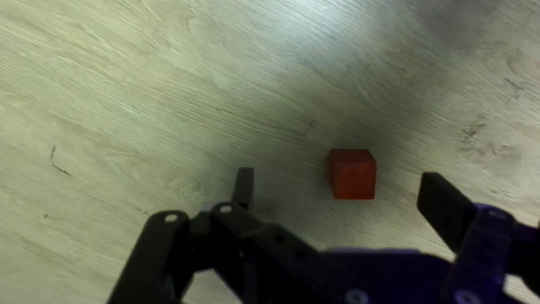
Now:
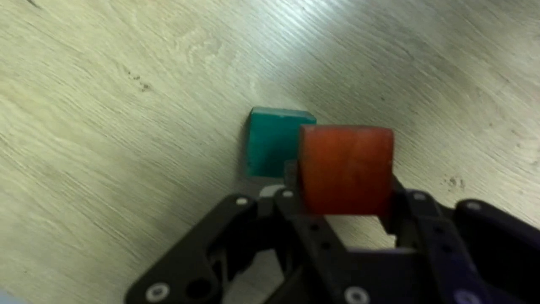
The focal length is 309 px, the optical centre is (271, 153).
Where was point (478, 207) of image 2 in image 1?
on the gripper
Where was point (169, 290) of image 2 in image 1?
on the gripper
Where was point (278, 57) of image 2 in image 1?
hidden
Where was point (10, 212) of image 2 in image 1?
out of view
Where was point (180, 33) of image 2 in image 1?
[167, 181]
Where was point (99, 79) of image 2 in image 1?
[117, 217]
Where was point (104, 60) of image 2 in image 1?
[118, 204]
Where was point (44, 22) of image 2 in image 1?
[73, 184]
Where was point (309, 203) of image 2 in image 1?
on the gripper
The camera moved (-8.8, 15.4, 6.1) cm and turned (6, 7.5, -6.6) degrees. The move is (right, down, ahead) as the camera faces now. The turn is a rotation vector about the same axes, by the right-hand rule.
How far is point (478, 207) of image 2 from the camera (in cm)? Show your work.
Match in image 1: it moves with the camera, so can't triangulate
Estimated depth: about 11.7 cm
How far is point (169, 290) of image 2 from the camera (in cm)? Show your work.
Match in image 1: it moves with the camera, so can't triangulate
Estimated depth: about 7.8 cm
